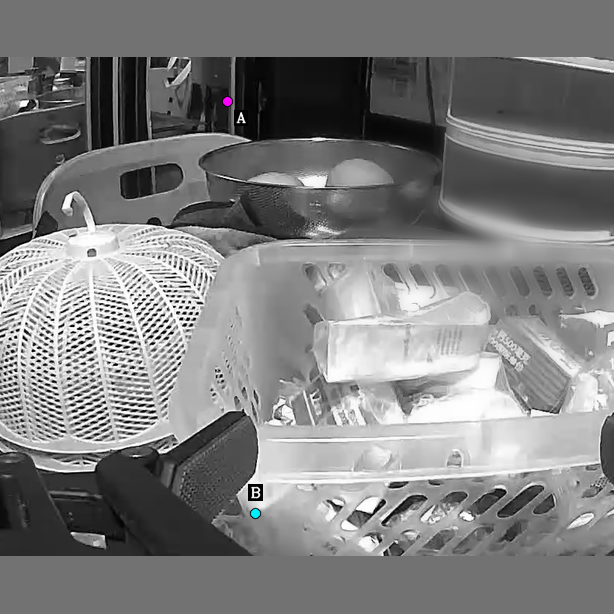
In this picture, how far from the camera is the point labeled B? Looking through the camera, the point labeled B is about 23.7 cm away.
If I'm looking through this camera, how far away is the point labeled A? Looking through the camera, the point labeled A is about 119.4 cm away.
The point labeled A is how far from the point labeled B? Measured in 3D, the distance from the point labeled B to the point labeled A is 110.4 cm.
